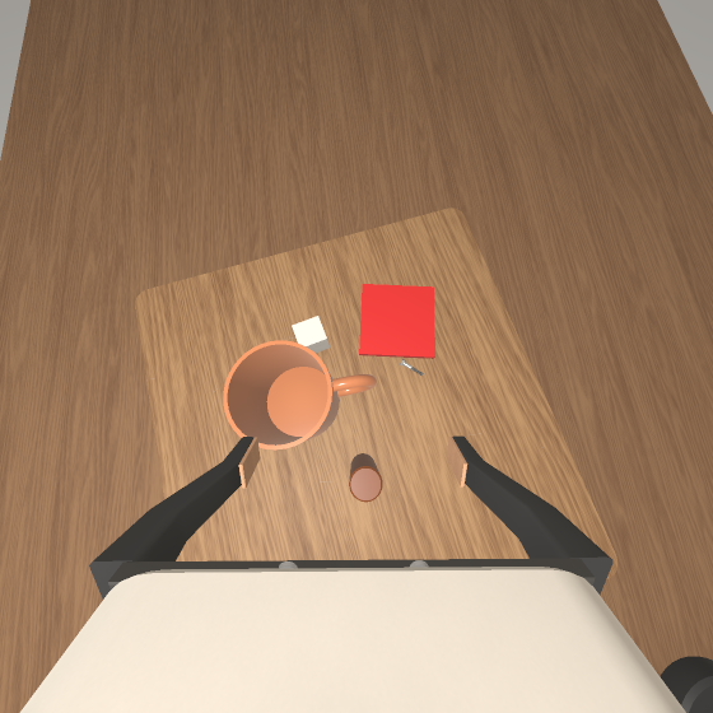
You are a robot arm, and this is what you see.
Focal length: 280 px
Would you say the block at (x=311, y=334) sits under 100 millimetres away from the camera? No.
Taking 700 millimetres as the threshold, is the bolt at (x=410, y=367) beyond it from the camera? No.
Taking the cylinder at (x=364, y=478) as the closer one, how much farther is the surface at (x=269, y=73) (mm)? Digits only. 191
How far does the camera sit from the mug at (x=285, y=394) (mm)? Digits only. 294
What's the distance between the tile at (x=397, y=321) and the bolt at (x=410, y=367) (mm)? Digits only. 52
